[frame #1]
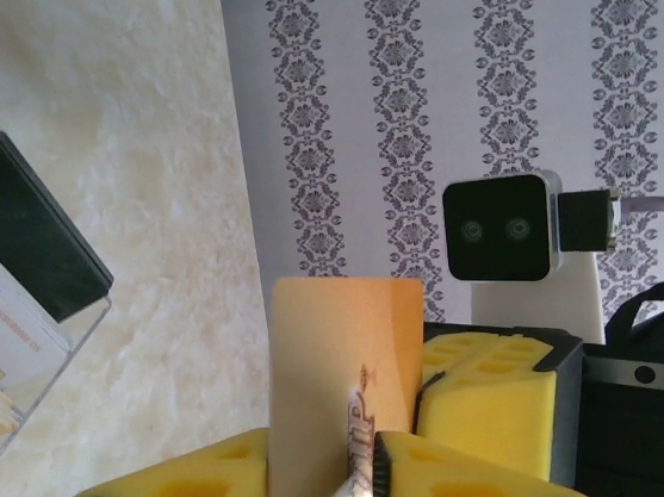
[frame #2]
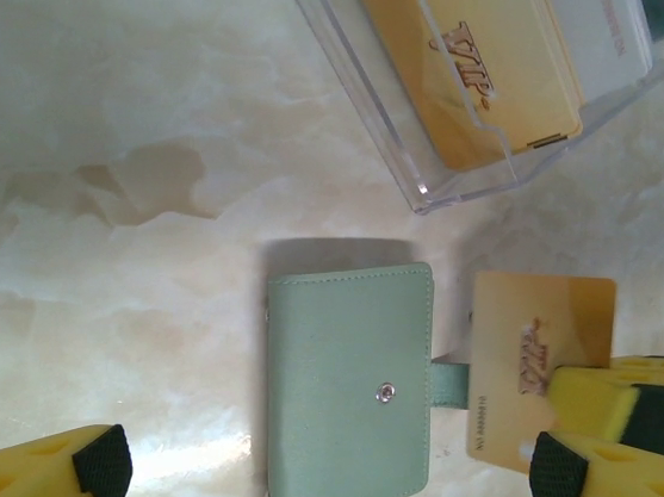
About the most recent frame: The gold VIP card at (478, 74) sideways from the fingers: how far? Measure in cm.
right 5.4
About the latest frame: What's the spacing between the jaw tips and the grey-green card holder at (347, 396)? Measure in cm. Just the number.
9.2
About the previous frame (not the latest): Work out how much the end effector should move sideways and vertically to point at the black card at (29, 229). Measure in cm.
left 12.4, up 0.7
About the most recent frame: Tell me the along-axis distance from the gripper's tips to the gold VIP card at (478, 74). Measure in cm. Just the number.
11.8
